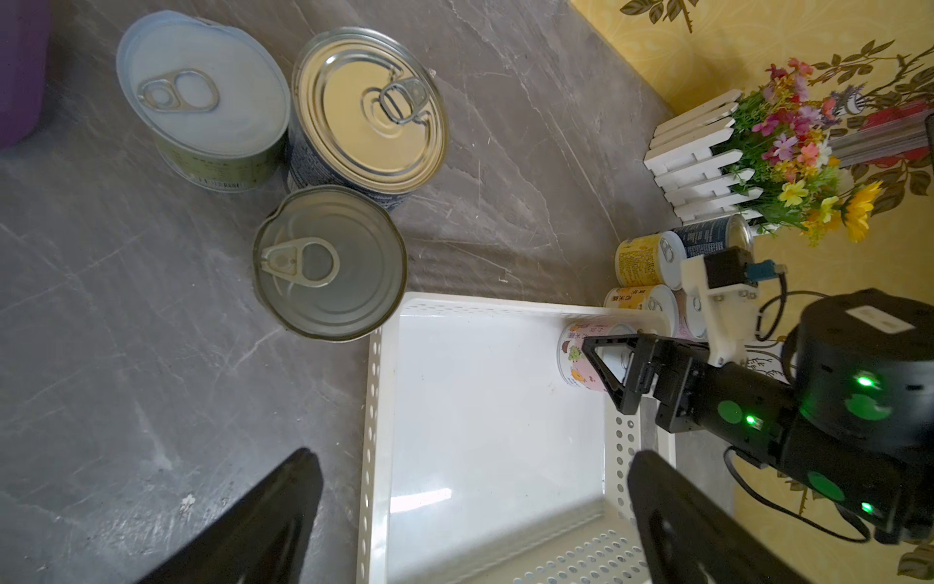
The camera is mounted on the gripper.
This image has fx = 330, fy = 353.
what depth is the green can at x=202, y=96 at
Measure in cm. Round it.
I'd say 18 centimeters.
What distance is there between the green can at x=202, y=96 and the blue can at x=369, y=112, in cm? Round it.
About 9 centimeters.
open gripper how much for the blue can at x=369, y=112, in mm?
Roughly 84 millimeters.
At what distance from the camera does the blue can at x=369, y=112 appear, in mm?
It's 180 millimeters away.
